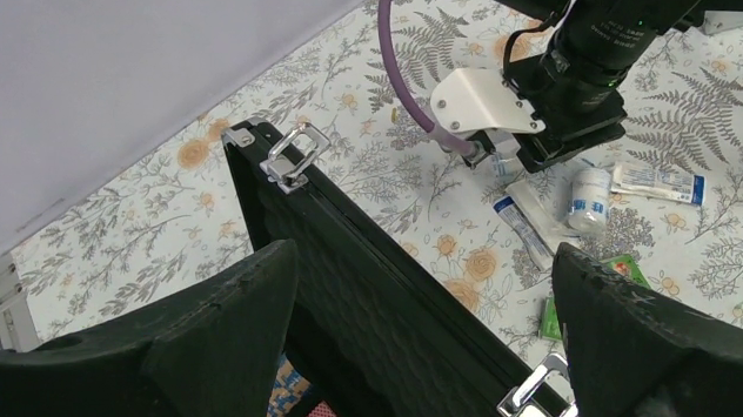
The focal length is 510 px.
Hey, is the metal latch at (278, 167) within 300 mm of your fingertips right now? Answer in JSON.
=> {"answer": true}
